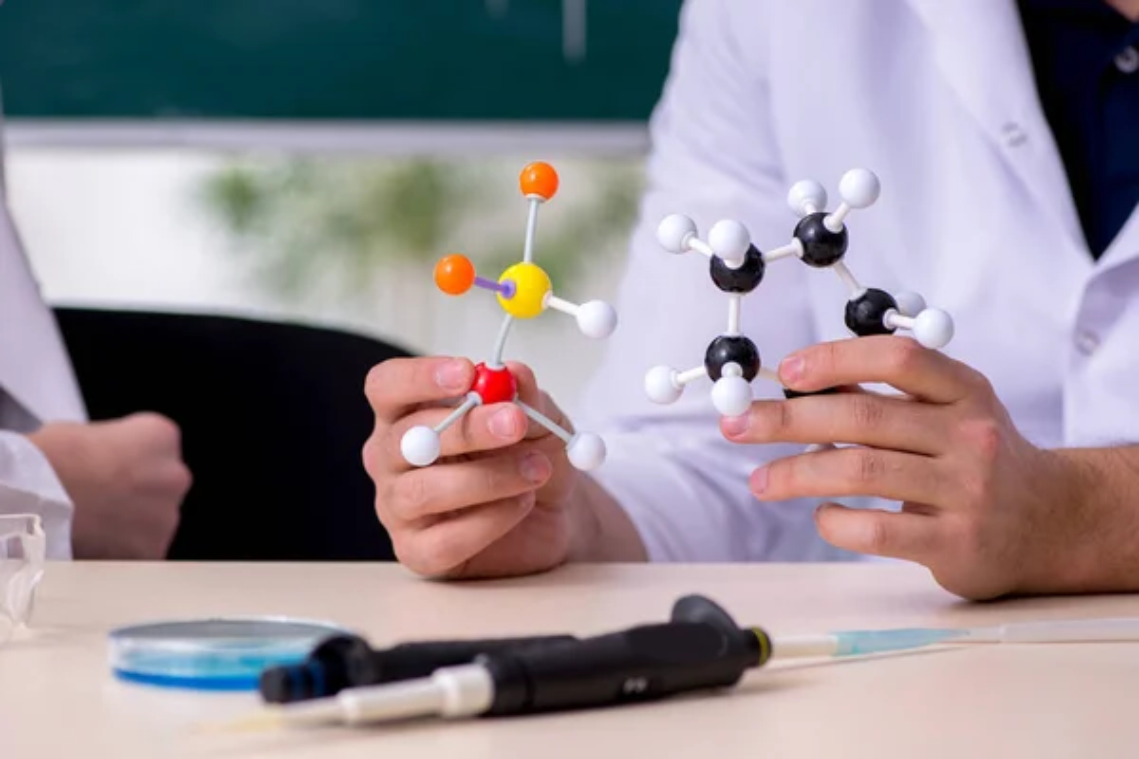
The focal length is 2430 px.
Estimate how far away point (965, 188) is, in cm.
172.7
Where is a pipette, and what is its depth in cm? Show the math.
Location: (376, 665)
Edges: (259, 684), (574, 638)
Apparent size = √((574 − 259)² + (684 − 638)²) = 318 px
Real size ≈ 12.1 cm
Distance = focal length × real size ÷ apparent size = 2430 × 12.1 ÷ 318 = 92.5 cm
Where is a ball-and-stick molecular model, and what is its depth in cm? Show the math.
Location: (515, 302)
Edges: (431, 462), (545, 166)
Apparent size = √((545 − 431)² + (462 − 166)²) = 317 px
Real size ≈ 15.6 cm
Distance = focal length × real size ÷ apparent size = 2430 × 15.6 ÷ 317 = 119.6 cm
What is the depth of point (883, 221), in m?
1.779
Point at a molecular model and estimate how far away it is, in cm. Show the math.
Location: (748, 276)
Edges: (646, 374), (877, 196)
Apparent size = √((877 − 646)² + (374 − 196)²) = 292 px
Real size ≈ 14.0 cm
Distance = focal length × real size ÷ apparent size = 2430 × 14.0 ÷ 292 = 116.5 cm
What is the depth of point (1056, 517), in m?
1.294
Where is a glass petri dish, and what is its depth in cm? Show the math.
Location: (213, 649)
Edges: (111, 659), (350, 632)
Apparent size = √((350 − 111)² + (659 − 632)²) = 241 px
Real size ≈ 9.9 cm
Distance = focal length × real size ÷ apparent size = 2430 × 9.9 ÷ 241 = 99.8 cm
